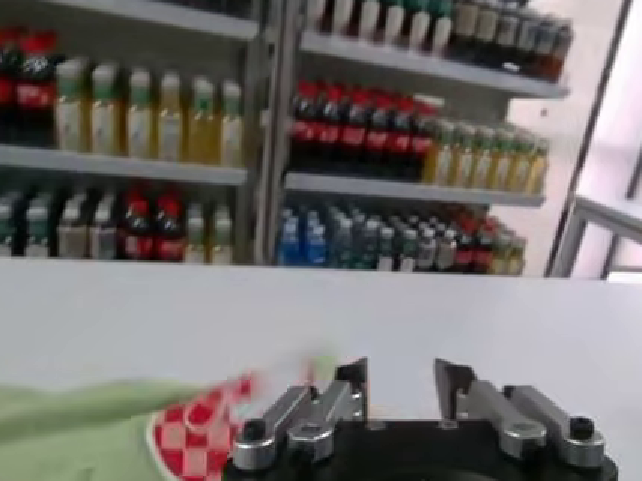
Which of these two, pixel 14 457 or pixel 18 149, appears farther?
pixel 18 149

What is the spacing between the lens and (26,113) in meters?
1.18

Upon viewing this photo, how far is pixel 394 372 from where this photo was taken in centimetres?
39.2

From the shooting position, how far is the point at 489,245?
157.5 cm

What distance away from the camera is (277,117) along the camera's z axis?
1.19 m

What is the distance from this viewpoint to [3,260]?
0.48 m

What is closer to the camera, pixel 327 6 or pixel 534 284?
pixel 534 284

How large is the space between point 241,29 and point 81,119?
1.396 feet

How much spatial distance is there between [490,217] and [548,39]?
0.61 metres

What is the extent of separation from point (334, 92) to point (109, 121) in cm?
55.8

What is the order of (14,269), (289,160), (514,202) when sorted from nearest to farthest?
(14,269) → (289,160) → (514,202)

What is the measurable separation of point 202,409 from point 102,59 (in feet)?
4.59

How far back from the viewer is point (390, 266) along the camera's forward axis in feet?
4.91

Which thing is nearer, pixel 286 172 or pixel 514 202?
pixel 286 172

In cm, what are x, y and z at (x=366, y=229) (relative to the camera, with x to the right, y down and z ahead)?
(13.5, -3.2, 145.1)

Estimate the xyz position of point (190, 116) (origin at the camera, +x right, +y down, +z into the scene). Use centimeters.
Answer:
(-32.0, -30.7, 128.0)

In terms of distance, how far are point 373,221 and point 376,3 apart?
0.59m

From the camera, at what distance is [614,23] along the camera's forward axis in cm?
137.4

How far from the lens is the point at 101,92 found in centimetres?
120.3

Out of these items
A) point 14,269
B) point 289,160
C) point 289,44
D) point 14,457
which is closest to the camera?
point 14,457

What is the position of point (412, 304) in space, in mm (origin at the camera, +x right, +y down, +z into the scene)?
(97, 67, 514)

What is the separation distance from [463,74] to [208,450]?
1.33 m

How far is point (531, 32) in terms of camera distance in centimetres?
143.2
